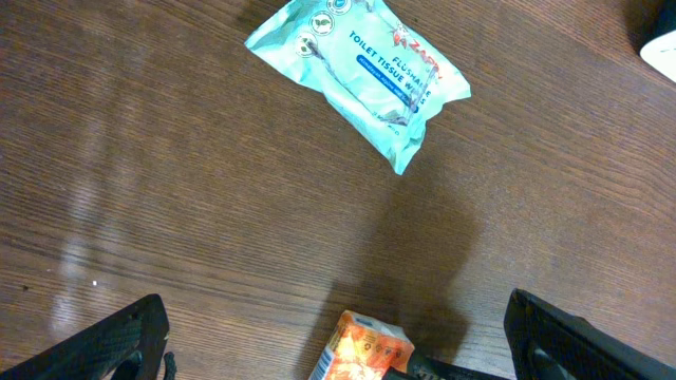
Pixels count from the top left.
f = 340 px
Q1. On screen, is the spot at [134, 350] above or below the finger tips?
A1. below

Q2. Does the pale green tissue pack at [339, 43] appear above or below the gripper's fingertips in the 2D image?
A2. above

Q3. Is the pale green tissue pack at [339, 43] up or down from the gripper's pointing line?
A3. up

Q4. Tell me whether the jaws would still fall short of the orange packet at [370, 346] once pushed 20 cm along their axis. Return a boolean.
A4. false

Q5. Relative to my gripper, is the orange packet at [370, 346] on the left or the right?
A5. right

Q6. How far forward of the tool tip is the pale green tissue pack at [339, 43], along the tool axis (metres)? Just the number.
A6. 0.142

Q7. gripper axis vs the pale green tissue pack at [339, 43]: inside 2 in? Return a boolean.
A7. false

